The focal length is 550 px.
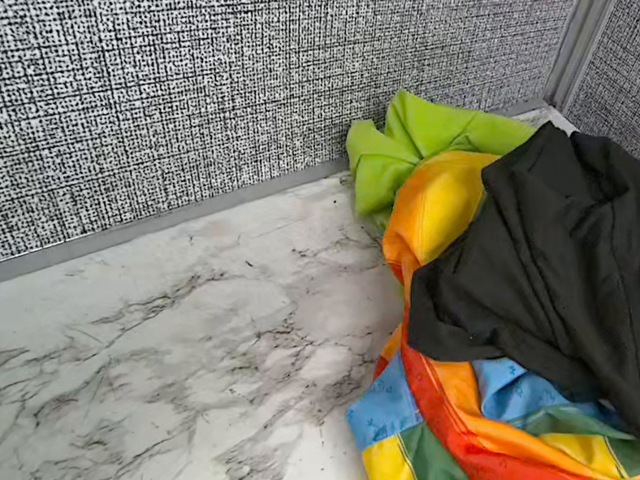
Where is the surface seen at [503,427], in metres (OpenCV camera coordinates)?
(0.119, 0.114, 0.333)

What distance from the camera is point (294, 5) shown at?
1.704 feet

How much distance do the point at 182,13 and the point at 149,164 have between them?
13.0cm

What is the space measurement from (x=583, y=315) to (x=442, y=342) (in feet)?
0.330

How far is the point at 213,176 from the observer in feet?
1.900

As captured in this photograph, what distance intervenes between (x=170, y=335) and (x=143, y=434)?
7.6cm

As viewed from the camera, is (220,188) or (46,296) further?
(220,188)

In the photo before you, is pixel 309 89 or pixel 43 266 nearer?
pixel 43 266

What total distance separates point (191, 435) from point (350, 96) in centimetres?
36.3

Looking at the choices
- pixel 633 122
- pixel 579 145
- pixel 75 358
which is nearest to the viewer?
pixel 579 145

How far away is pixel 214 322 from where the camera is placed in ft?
1.542

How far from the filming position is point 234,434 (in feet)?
1.346

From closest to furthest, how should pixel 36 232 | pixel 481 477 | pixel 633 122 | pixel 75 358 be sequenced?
pixel 481 477 → pixel 75 358 → pixel 36 232 → pixel 633 122

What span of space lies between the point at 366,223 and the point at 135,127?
215 millimetres

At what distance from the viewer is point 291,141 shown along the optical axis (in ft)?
1.989

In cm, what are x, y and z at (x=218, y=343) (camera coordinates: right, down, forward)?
(-7.2, 7.7, 45.7)

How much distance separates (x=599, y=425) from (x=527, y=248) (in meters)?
0.122

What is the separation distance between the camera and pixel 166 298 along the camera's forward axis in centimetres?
48.1

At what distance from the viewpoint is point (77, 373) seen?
437 millimetres

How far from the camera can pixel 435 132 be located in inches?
21.48

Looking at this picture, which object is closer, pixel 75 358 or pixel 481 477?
pixel 481 477

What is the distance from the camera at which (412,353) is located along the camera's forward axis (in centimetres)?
37.7

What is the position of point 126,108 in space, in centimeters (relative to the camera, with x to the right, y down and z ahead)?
(-14.9, -10.0, 50.5)
